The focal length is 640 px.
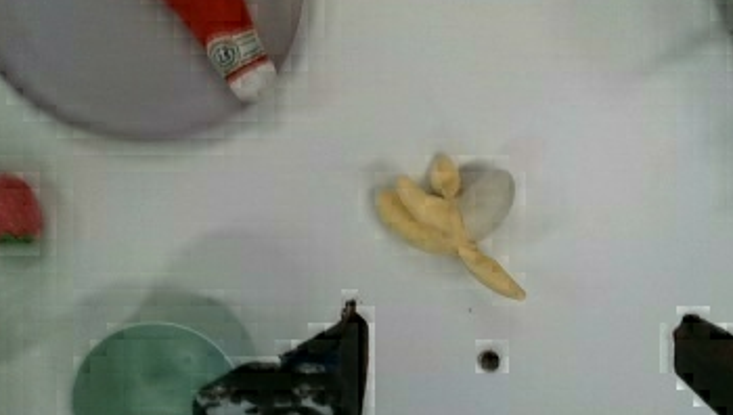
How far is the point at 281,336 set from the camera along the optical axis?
1.583ft

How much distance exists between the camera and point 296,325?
1.586 ft

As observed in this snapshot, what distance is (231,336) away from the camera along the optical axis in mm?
483

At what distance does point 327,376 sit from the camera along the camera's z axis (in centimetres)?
12.0
